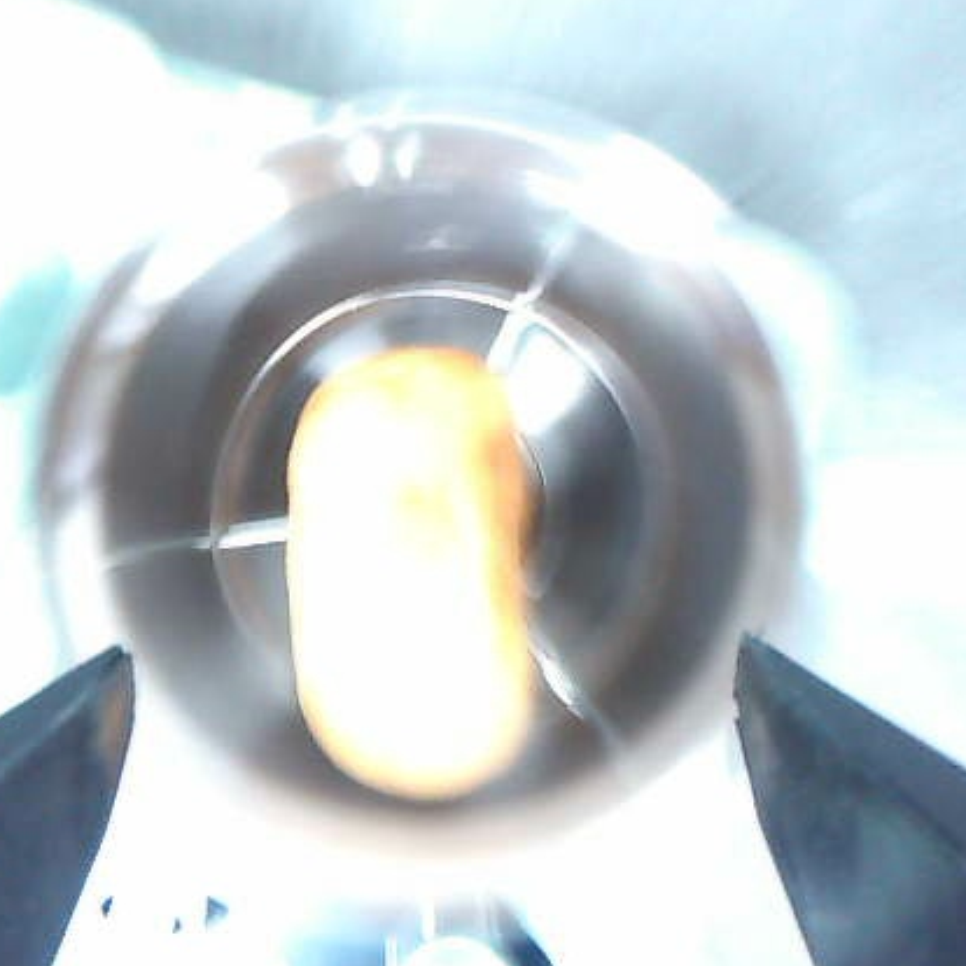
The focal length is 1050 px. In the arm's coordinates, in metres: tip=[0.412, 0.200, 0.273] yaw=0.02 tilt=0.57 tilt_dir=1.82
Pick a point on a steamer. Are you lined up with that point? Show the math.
Steamer: at (134, 500)
Where the gripper would land: (503, 651)
Error right in the picture ~ -0.083 m
Error up in the picture ~ 0.033 m
Picture right, in the arm's axes = (cos(yaw), sin(yaw)) = (cos(0.02), sin(0.02)) = (1.000, 0.020)
Picture up, in the arm's axes = (-sin(yaw), cos(yaw)) = (-0.020, 1.000)
Move = error right * picture right + error up * picture up = -0.083 * (1.000, 0.020) + 0.033 * (-0.020, 1.000) = (-0.084, 0.031) m
New position = tip + move = (0.412, 0.200) + (-0.084, 0.031) = (0.328, 0.231) m
Distance to move = sqrt((-0.084)**2 + 0.031**2) = 0.090 m
Lined up (within 0.02 m)? 0.090 >= 0.02, so no
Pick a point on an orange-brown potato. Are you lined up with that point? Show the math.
Orange-brown potato: at (404, 565)
Where the gripper would land: (503, 651)
Error right in the picture ~ -0.020 m
Error up in the picture ~ 0.017 m
Picture right, in the arm's axes = (cos(yaw), sin(yaw)) = (cos(0.02), sin(0.02)) = (1.000, 0.020)
Picture up, in the arm's axes = (-sin(yaw), cos(yaw)) = (-0.020, 1.000)
Move = error right * picture right + error up * picture up = -0.020 * (1.000, 0.020) + 0.017 * (-0.020, 1.000) = (-0.020, 0.017) m
New position = tip + move = (0.412, 0.200) + (-0.020, 0.017) = (0.392, 0.217) m
Distance to move = sqrt((-0.020)**2 + 0.017**2) = 0.026 m
Lined up (within 0.02 m)? 0.026 >= 0.02, so no
